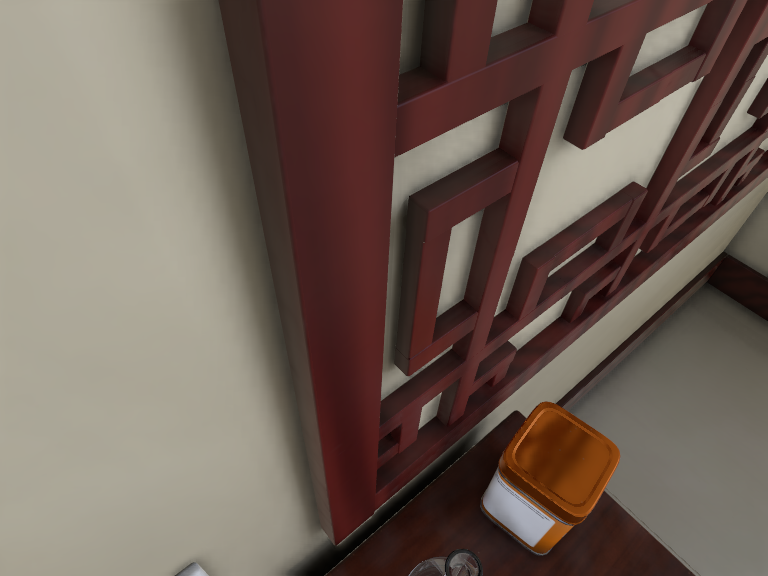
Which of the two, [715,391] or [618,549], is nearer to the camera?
[618,549]

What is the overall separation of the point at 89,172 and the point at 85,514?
163mm

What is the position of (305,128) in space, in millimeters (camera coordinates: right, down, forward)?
(-22, -44, 148)

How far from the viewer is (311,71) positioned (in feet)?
0.450

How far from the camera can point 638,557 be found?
1.611ft

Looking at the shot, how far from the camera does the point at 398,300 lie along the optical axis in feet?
0.978

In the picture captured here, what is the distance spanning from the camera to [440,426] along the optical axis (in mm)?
480

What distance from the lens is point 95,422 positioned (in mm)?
198

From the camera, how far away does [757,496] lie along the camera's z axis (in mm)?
933

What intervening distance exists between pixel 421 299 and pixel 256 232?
11.6 cm

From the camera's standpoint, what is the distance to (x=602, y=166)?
37.8 cm

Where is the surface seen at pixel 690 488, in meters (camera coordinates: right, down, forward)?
(0.536, 0.350, 0.938)

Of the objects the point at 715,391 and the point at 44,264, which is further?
the point at 715,391

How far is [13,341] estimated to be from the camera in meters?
0.154

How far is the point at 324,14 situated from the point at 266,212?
6.9 cm

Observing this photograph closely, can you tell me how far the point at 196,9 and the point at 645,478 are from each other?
1.042 metres

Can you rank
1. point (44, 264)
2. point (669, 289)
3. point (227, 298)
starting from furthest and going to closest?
point (669, 289)
point (227, 298)
point (44, 264)

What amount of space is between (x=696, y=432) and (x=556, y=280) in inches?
30.04

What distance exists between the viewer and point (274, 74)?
13.1 cm

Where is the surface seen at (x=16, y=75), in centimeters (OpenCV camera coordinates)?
(-7.9, -4.5, 11.5)

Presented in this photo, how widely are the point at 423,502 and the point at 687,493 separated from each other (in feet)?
2.164

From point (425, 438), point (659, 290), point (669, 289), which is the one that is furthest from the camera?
point (669, 289)

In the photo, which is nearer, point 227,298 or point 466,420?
point 227,298
